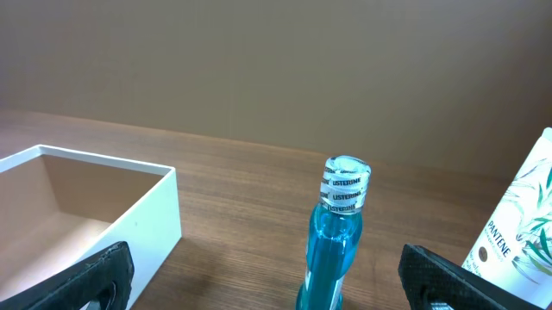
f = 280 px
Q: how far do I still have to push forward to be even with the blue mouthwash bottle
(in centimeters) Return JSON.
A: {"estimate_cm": 7.6}
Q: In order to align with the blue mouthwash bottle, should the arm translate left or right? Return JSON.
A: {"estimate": "right"}
